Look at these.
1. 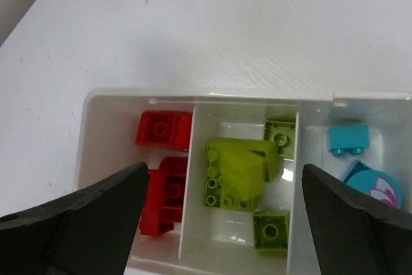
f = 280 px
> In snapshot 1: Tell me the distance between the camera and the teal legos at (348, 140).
23.3 centimeters
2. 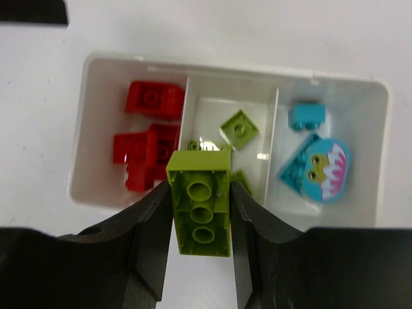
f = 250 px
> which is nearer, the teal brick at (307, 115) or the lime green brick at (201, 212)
The lime green brick
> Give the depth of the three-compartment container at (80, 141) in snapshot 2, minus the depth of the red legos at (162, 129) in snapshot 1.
-4.6 centimeters
